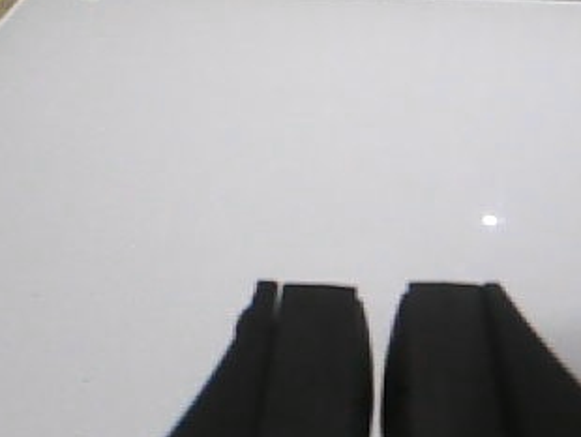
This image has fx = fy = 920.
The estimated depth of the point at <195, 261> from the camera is five hundred fifty-eight millimetres.
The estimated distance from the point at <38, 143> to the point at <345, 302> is five hundred seventy-nine millimetres.
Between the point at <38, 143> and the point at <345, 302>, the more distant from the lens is the point at <38, 143>.
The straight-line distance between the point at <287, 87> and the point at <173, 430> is six hundred fifty-one millimetres.
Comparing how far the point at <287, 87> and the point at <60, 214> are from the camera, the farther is the point at <287, 87>.
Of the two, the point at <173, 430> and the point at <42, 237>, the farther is the point at <42, 237>.
